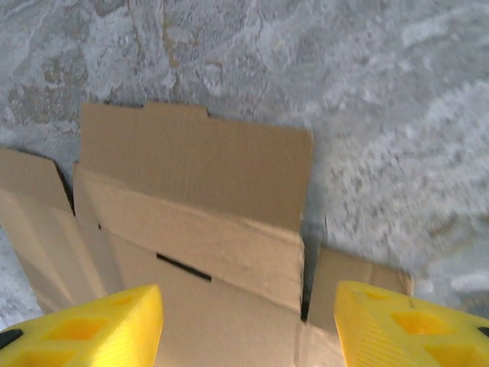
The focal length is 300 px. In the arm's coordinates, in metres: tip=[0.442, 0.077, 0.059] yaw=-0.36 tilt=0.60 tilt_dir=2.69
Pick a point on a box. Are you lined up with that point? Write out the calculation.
Box: at (189, 196)
Going straight down, the gripper lands at: (298, 242)
Gap right in the image ≈ -0.058 m
Gap up in the image ≈ 0.007 m
Image right, in the arm's axes = (cos(yaw), sin(yaw)) = (cos(-0.36), sin(-0.36)) = (0.936, -0.352)
Image up, in the arm's axes = (-sin(yaw), cos(yaw)) = (0.352, 0.936)
Move = gap right × image right + gap up × image up = -0.058 × (0.936, -0.352) + 0.007 × (0.352, 0.936) = (-0.052, 0.027) m
New position = tip + move = (0.442, 0.077) + (-0.052, 0.027) = (0.390, 0.104) m
Length of the move = √((-0.052)² + 0.027²) = 0.059 m
Lined up (within 0.02 m)? 0.059 ≥ 0.02, so no
